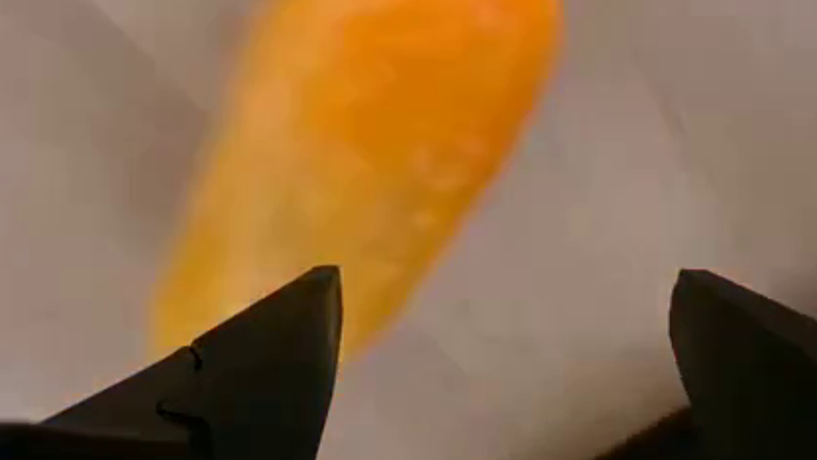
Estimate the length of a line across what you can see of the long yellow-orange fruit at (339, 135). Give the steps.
Physical size ≈ 6.1 cm
Endpoints: (231, 88), (478, 196)
Apparent size = √((478 - 231)² + (196 - 88)²) = 270 px
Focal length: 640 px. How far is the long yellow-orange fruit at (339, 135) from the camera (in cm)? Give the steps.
Depth = focal length · physical size / apparent size = 640 · 6.1 / 270 = 14.5 cm
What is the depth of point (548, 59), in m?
0.14
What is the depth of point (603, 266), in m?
0.17
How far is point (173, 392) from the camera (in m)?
0.06
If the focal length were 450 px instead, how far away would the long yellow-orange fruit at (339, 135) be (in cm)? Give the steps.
Depth = focal length · physical size / apparent size = 450 · 6.1 / 270 = 10.2 cm
